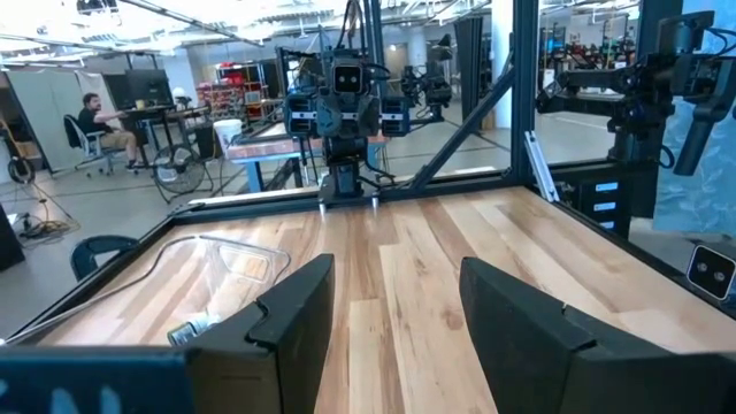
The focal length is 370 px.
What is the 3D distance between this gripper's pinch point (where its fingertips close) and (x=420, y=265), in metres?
0.40

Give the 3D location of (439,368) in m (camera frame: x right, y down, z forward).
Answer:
(0.061, 0.139, 0.325)

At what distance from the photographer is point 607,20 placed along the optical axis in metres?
3.80

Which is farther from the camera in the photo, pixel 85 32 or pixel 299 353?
pixel 85 32

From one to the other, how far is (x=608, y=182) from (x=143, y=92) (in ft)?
15.29

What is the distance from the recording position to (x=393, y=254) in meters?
0.54

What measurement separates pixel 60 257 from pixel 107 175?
2.15 meters

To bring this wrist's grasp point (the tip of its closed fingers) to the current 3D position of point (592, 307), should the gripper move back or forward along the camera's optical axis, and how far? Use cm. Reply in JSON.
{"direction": "forward", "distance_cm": 26.9}

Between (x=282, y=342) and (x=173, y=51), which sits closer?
(x=282, y=342)

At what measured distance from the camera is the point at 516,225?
0.59 metres

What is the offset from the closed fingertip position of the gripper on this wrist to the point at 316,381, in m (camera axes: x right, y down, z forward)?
(-0.022, 0.020, -0.025)

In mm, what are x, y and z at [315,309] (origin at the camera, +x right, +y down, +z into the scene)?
(-11, 21, 78)

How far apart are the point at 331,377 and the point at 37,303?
2.98 metres

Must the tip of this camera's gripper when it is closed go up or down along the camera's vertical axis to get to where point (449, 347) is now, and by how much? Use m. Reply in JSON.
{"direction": "down", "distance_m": 0.110}

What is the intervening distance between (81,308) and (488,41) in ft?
13.66

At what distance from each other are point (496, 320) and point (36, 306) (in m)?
3.19

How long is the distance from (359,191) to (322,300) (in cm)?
69.0

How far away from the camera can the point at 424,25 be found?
3.77m

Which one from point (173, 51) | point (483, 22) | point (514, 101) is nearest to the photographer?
point (514, 101)

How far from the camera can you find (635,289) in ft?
1.31

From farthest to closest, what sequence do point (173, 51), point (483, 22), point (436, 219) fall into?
point (173, 51) → point (483, 22) → point (436, 219)

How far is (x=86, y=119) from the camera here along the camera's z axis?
406.8 centimetres

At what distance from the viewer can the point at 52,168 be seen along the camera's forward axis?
4093 mm

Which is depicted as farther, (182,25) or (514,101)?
(182,25)

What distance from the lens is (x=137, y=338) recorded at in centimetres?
41.6

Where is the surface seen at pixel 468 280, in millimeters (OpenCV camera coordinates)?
(26, 19, 100)

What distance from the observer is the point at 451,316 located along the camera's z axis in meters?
0.39
